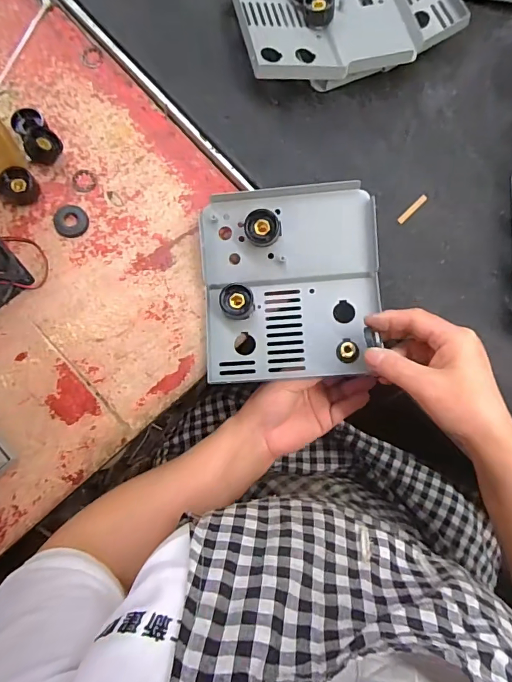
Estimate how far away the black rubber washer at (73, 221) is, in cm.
40.8
